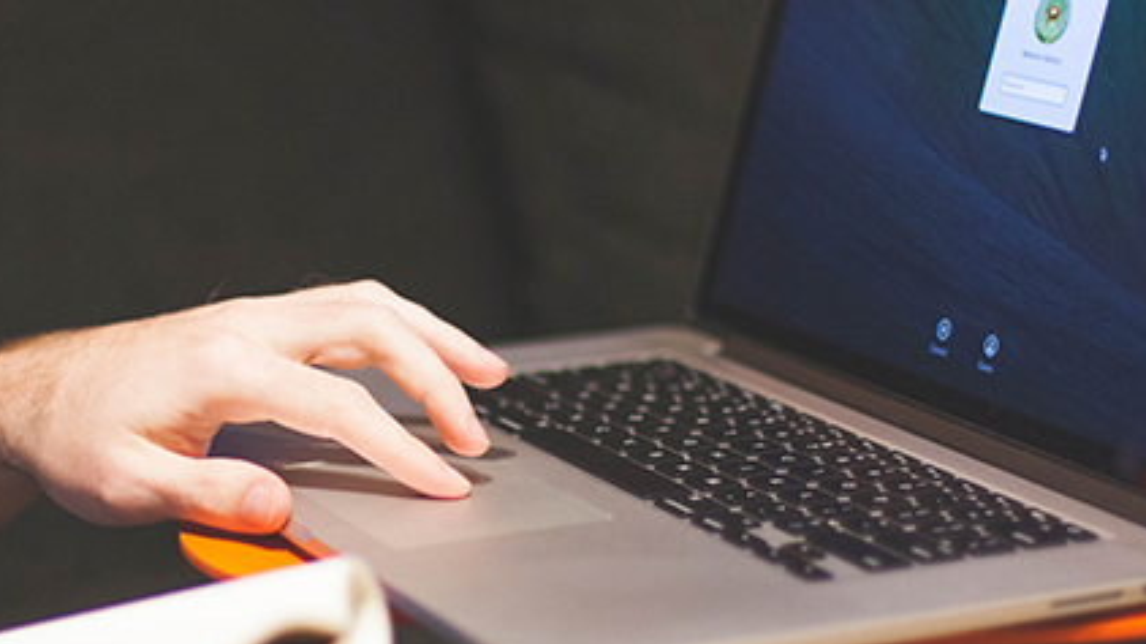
Let me know the depth of the laptop keyboard at [764, 468].
a: 14.1 cm
b: 29.6 cm
c: 129.8 cm
d: 62.0 cm
Answer:
d
